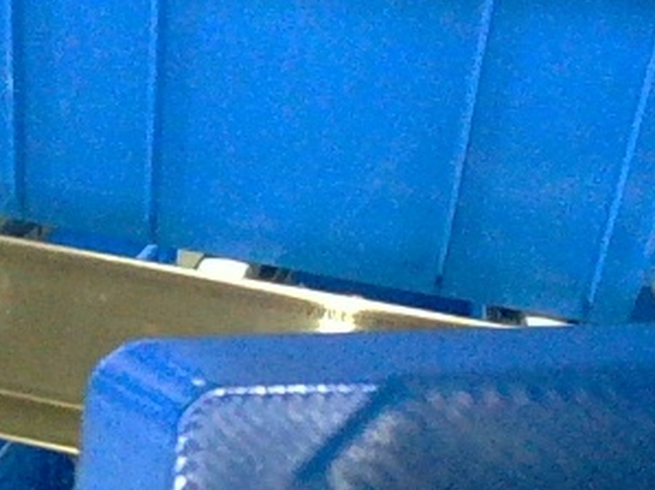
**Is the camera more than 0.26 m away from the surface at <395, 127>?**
Yes.

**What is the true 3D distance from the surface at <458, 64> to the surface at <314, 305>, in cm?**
About 11.2 cm.

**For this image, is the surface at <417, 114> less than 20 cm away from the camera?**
No.

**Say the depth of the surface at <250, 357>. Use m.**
About 0.081 m.

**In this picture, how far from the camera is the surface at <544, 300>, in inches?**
15.3 in, roughly.

